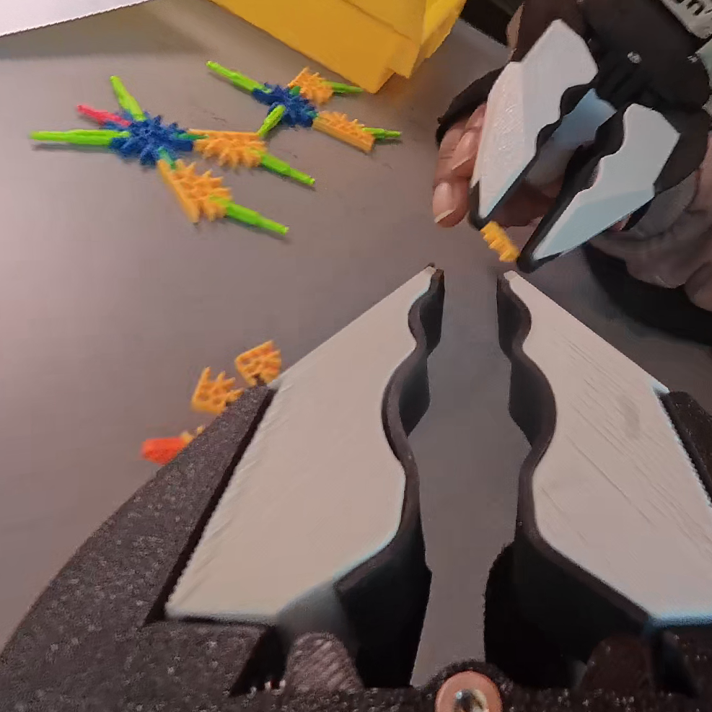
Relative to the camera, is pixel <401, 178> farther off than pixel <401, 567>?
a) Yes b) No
a) Yes

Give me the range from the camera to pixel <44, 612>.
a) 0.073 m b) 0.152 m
a) 0.073 m

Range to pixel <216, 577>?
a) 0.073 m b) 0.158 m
a) 0.073 m

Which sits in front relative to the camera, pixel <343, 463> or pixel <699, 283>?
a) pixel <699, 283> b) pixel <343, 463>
b) pixel <343, 463>

